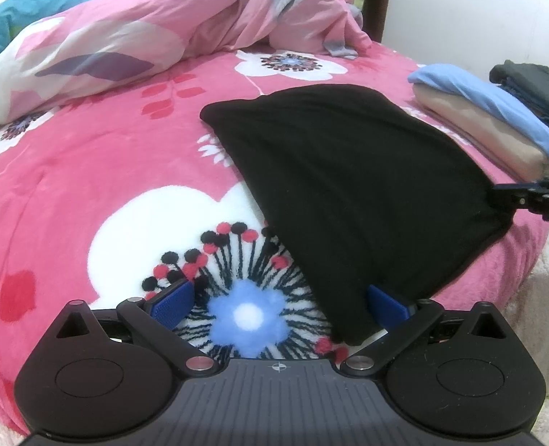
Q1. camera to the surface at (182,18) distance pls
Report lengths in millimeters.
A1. 367

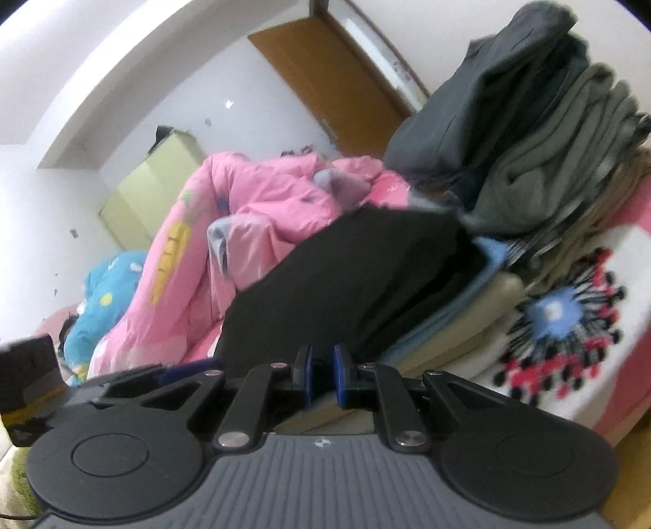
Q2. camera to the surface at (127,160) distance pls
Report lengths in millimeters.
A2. 2438

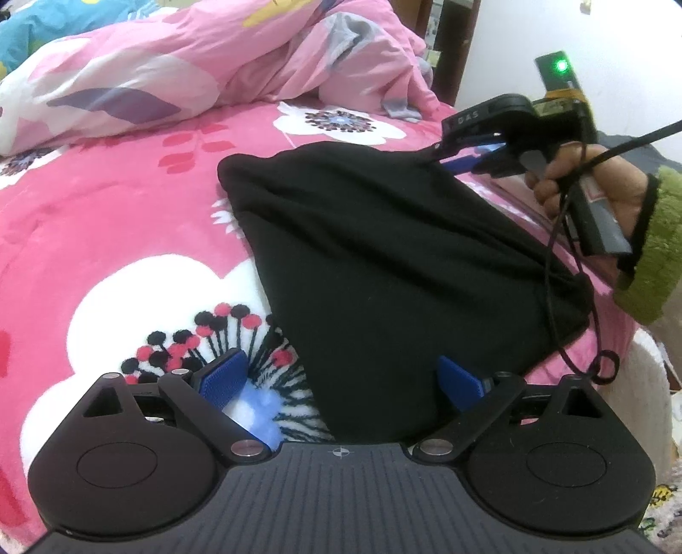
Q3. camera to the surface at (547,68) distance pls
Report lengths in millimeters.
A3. 196

